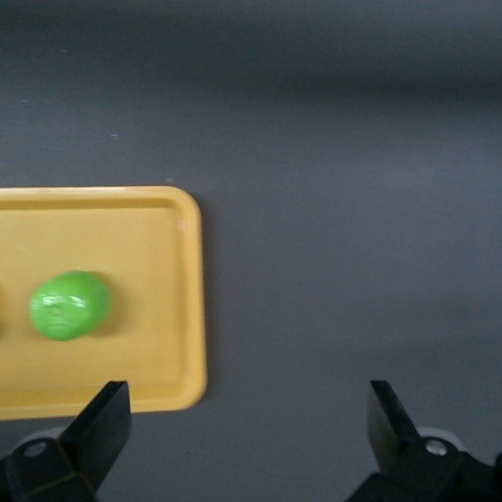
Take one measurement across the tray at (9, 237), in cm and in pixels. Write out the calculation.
Real span ≈ 26.4 cm
Edges: (65, 189), (68, 414)
Span in the image = √((68 − 65)² + (414 − 189)²) = 225 px
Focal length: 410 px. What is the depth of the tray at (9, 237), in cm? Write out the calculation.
Depth = focal length × real span ÷ span in the image = 410 × 26.4 ÷ 225 = 48.1 cm
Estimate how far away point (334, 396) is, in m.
0.527
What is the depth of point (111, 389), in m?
0.141
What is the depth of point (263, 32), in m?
0.477
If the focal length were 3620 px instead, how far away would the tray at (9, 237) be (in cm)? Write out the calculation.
Depth = focal length × real span ÷ span in the image = 3620 × 26.4 ÷ 225 = 424.7 cm
